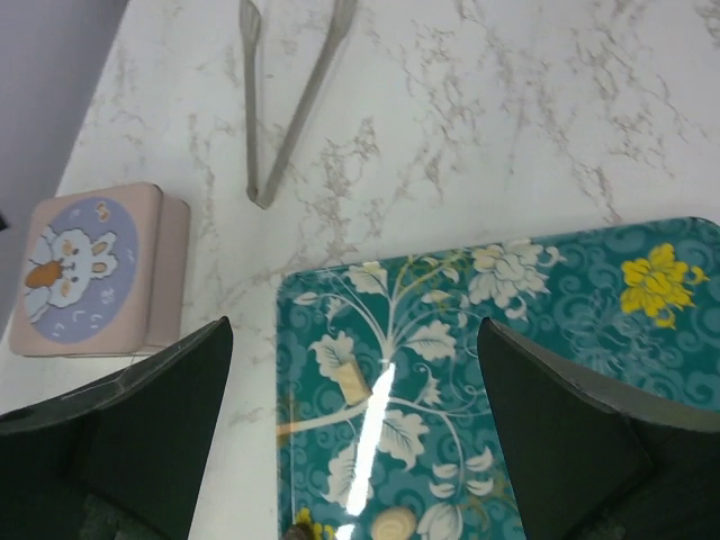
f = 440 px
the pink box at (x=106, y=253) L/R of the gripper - left
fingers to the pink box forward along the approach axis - 23.4cm
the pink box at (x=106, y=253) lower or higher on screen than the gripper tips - higher
